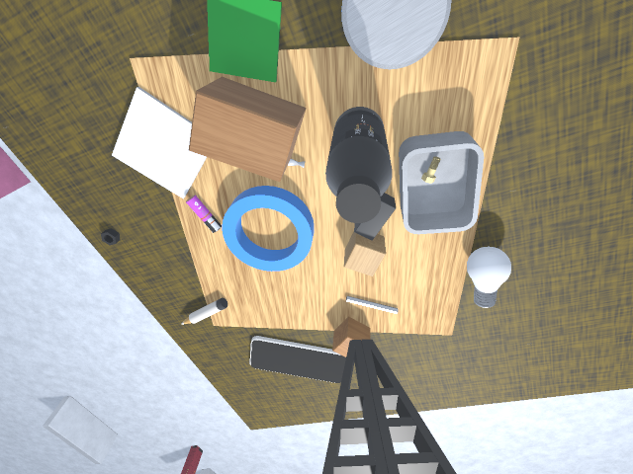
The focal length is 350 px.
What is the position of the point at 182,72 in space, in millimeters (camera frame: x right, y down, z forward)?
(-133, -164, 351)

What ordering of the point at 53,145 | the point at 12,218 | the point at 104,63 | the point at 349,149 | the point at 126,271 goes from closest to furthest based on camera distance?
the point at 349,149, the point at 104,63, the point at 53,145, the point at 126,271, the point at 12,218

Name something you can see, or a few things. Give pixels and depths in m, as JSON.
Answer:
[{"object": "can", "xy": [394, 30], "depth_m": 0.283}, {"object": "tile", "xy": [244, 38], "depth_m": 0.324}, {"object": "bolt", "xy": [431, 171], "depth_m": 0.367}, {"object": "bottle", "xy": [358, 164], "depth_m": 0.248}, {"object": "cube", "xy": [364, 254], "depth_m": 0.405}, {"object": "block", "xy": [244, 127], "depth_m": 0.304}]

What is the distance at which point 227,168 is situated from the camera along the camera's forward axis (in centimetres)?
40.3

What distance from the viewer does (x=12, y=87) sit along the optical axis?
37.9 centimetres

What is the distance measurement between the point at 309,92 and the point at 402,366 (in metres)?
0.442

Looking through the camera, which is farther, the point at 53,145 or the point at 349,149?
the point at 53,145

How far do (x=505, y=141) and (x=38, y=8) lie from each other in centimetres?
47.3

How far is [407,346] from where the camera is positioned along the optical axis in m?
0.541

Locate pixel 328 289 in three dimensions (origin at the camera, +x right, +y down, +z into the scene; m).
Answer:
(0.017, 0.074, 0.491)

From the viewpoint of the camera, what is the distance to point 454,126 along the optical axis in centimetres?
35.3

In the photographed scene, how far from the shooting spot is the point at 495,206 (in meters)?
0.399

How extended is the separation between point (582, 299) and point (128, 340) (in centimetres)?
216.5

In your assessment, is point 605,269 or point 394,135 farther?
point 605,269

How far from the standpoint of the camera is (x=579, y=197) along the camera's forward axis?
1.256ft

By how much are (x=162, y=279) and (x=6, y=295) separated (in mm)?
2022

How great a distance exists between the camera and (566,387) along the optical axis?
55.7cm

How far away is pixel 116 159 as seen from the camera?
16.33 inches
